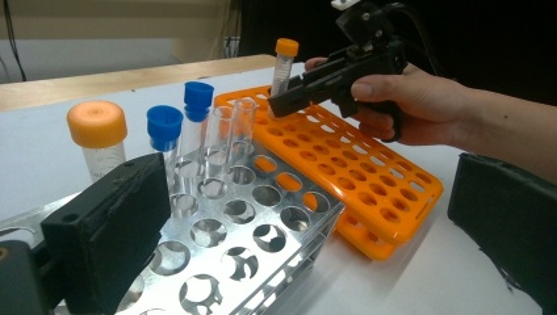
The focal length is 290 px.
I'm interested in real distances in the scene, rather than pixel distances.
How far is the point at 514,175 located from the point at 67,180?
29.6cm

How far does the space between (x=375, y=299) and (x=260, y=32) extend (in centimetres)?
142.9

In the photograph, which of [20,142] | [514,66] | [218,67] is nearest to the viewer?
[20,142]

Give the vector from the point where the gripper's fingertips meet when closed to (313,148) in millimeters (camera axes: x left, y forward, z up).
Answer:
(-25, 175, 11)

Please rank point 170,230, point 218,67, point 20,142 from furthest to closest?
point 218,67, point 20,142, point 170,230

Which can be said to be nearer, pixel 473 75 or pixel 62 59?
pixel 473 75

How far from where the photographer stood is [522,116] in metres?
0.264

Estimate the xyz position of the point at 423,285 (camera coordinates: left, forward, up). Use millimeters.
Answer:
(-127, 247, -112)

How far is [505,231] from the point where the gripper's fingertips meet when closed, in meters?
0.064

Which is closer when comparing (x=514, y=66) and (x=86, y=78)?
(x=86, y=78)

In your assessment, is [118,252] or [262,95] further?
[262,95]

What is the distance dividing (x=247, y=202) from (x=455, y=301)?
0.680 ft

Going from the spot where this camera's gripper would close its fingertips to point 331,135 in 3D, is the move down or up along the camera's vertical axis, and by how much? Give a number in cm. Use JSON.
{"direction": "up", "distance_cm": 2.6}

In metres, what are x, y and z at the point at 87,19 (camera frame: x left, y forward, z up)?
(0.882, 1.306, 0.641)

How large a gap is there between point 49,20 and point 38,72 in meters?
0.540

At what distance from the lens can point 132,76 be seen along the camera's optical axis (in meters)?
0.459

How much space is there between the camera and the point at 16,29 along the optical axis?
115.8 cm

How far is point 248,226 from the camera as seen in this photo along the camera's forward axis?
0.520 feet

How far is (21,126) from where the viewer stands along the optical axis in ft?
0.924

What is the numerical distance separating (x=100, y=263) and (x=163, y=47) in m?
2.490

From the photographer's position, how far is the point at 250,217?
0.167 meters

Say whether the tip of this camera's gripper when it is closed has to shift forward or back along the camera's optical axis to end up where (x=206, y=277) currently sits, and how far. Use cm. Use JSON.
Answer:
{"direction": "forward", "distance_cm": 2.0}

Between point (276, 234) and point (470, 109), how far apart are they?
235 millimetres

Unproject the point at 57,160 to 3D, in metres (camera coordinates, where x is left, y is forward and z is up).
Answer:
(0.201, 0.257, -0.003)

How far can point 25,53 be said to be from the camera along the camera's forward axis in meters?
1.690

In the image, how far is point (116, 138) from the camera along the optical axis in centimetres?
12.1

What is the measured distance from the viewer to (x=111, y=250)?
0.208 feet
